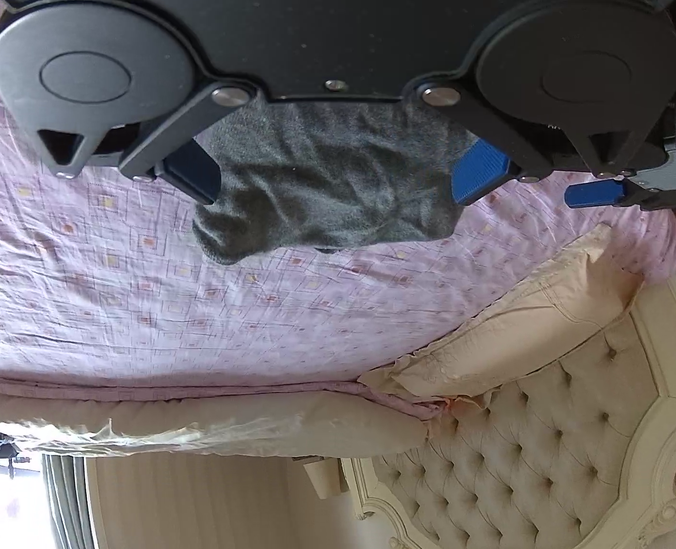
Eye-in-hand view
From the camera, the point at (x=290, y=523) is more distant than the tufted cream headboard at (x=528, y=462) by 51.6 inches.
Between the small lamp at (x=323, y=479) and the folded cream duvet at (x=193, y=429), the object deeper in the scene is the small lamp.
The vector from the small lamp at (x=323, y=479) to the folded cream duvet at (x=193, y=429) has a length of 55.1 inches.
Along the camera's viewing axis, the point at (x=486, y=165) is 4.0 inches out.
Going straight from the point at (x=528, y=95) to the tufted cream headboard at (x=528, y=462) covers 48.2 inches.
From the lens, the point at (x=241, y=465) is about 88.4 inches away.
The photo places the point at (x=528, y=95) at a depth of 2.0 inches.
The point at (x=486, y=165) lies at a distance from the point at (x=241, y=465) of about 105.3 inches.
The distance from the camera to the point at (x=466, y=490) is 43.1 inches.
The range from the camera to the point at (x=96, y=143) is 2.5 inches.
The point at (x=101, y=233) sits 11.1 inches from the camera.
